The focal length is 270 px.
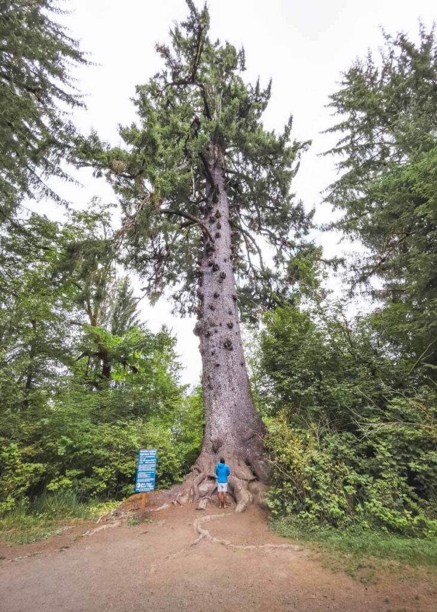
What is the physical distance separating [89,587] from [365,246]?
10138 millimetres

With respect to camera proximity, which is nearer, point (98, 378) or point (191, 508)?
point (191, 508)

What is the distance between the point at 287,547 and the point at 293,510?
880 millimetres

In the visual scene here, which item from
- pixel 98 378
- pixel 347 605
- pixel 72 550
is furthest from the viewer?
pixel 98 378

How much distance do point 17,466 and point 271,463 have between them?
16.1 feet

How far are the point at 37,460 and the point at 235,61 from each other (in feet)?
44.1

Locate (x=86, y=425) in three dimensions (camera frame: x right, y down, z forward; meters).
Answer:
(-3.21, 2.91, 6.67)

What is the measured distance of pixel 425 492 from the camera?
14.0ft

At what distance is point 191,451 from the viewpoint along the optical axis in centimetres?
838

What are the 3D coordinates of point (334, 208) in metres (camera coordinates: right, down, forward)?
(3.99, -3.36, 9.40)

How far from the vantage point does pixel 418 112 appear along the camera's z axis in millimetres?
6879

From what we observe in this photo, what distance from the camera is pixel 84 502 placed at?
5871mm

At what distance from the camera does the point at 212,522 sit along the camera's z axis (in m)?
4.54

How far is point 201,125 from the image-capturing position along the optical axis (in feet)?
28.9

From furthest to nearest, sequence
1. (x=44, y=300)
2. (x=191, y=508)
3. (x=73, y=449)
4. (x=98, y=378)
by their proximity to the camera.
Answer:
(x=98, y=378)
(x=44, y=300)
(x=73, y=449)
(x=191, y=508)

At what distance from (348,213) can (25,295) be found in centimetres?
1000

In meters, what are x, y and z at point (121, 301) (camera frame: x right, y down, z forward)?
(-4.35, -0.20, 12.27)

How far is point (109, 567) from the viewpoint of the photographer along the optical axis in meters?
3.29

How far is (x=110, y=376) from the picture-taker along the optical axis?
1128 cm

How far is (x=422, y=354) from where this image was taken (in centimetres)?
497

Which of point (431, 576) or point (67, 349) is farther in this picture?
point (67, 349)

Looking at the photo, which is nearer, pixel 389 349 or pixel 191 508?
pixel 191 508

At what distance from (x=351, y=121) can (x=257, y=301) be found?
721 centimetres
